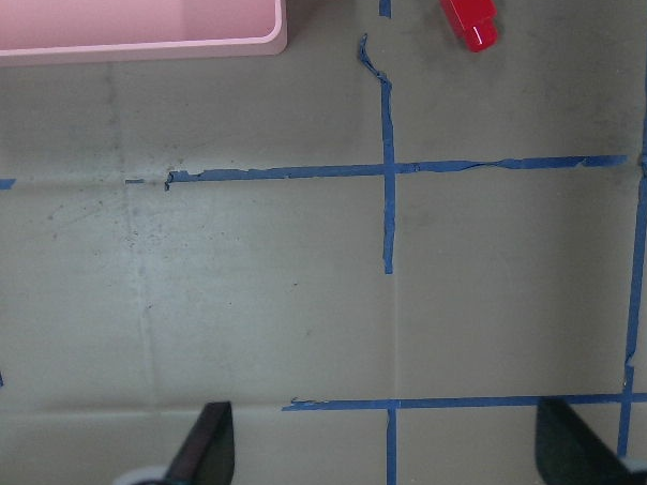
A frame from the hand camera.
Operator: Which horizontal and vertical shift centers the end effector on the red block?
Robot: right 88 millimeters and up 216 millimeters
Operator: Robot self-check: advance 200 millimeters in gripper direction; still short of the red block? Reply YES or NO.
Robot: YES
